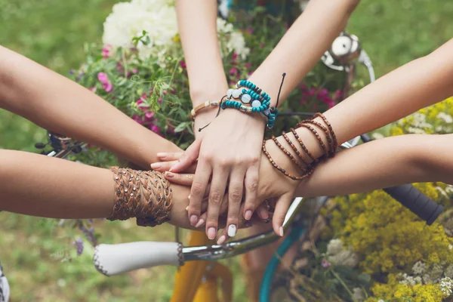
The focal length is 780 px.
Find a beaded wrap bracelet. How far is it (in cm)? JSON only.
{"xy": [305, 164], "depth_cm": 102.4}
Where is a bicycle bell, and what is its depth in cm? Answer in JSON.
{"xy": [343, 51], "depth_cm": 113.0}
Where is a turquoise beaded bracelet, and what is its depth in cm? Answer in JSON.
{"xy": [251, 101], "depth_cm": 103.9}
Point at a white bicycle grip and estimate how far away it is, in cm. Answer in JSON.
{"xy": [136, 256], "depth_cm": 102.3}
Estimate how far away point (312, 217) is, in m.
1.223
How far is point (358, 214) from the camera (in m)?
1.139
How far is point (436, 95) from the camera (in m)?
1.024
